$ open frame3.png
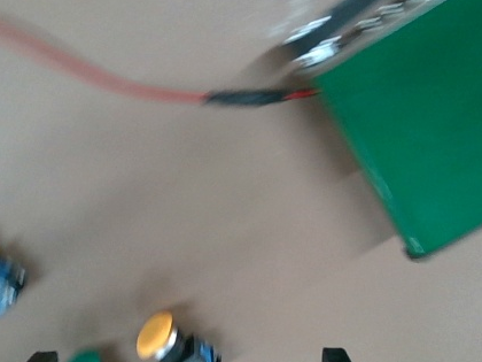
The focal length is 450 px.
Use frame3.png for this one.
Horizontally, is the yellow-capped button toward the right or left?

Left

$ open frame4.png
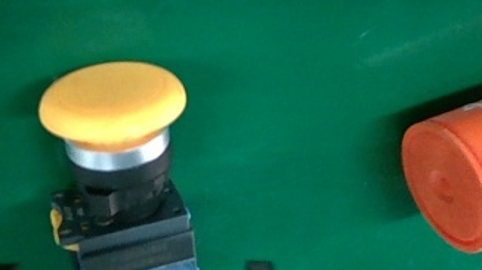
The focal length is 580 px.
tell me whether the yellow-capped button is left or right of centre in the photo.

Left

